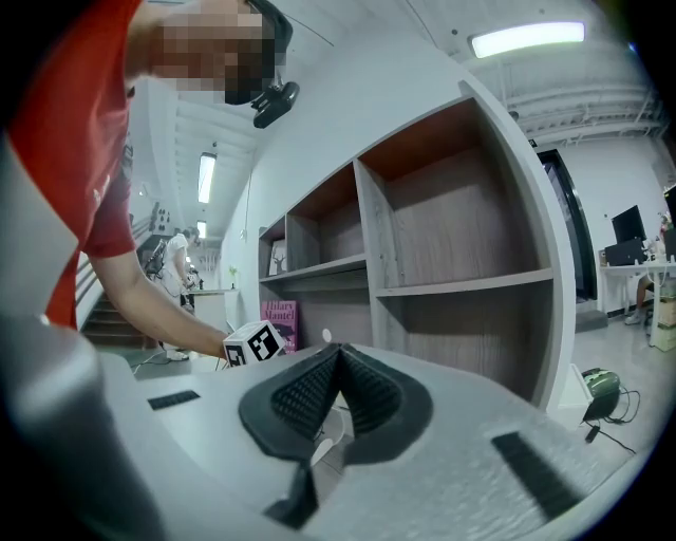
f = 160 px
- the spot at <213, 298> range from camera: 125.6 cm.
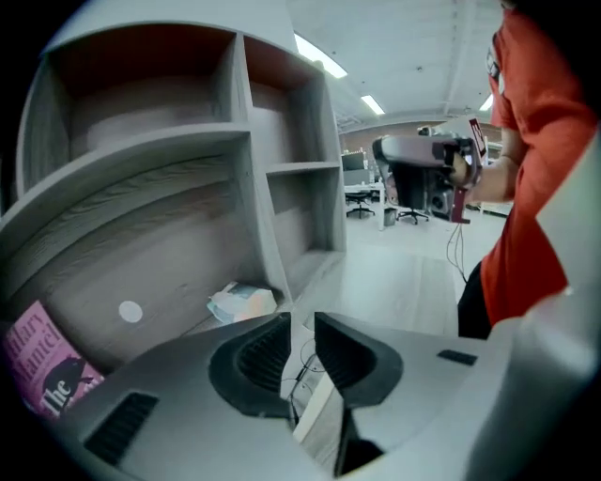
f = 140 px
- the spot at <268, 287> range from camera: 33.3 cm.
